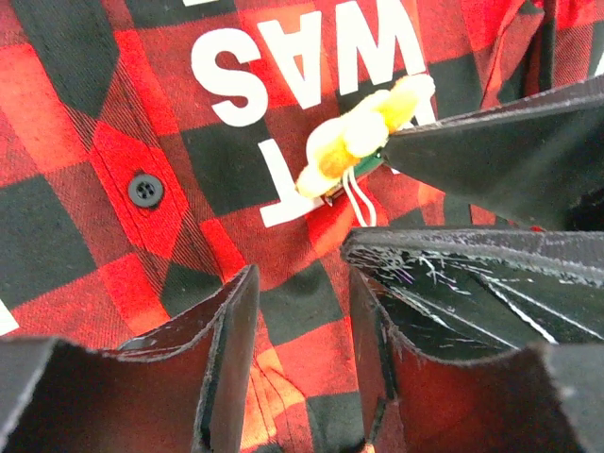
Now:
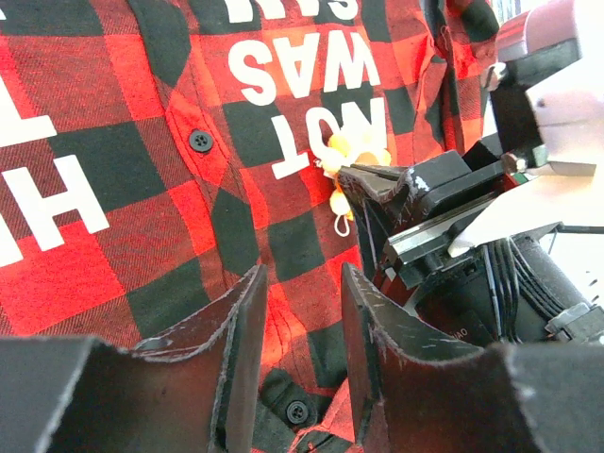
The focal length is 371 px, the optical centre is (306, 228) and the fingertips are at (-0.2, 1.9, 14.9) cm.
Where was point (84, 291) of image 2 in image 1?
out of view
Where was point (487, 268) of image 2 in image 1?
out of view
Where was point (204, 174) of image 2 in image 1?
[150, 239]
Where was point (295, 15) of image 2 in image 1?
out of view
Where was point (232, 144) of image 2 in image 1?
[197, 187]
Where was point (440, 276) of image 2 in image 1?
out of view
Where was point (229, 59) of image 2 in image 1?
[193, 62]
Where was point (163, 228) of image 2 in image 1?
[91, 327]
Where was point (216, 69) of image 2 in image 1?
[171, 79]
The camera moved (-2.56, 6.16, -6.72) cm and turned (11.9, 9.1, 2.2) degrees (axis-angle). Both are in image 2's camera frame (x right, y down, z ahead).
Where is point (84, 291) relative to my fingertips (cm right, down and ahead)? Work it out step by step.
Same point in image 1: out of view, so can't triangulate
Depth by eye ≈ 15.4 cm
Right of the camera = (x - centre x) * depth / focal length = (84 - 306) * 15.4 / 371 = -9.2 cm
Down from the camera = (y - centre y) * depth / focal length = (291 - 228) * 15.4 / 371 = 2.6 cm
From the fingertips = (right, down, depth) - fingertips = (-9.2, 2.6, 15.4) - (-0.2, 1.9, 14.9) = (-9.0, 0.7, 0.5) cm
Between the fingers? no
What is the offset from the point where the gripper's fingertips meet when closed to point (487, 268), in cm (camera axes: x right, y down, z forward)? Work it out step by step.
Same point in image 1: out of view, so can't triangulate
Depth by eye ≈ 13.3 cm
Right of the camera = (x - centre x) * depth / focal length = (487 - 306) * 13.3 / 371 = 6.5 cm
Down from the camera = (y - centre y) * depth / focal length = (268 - 228) * 13.3 / 371 = 1.4 cm
From the fingertips = (right, down, depth) - fingertips = (6.5, 1.4, 13.3) - (-0.2, 1.9, 14.9) = (6.7, -0.5, -1.6) cm
Between the fingers? no
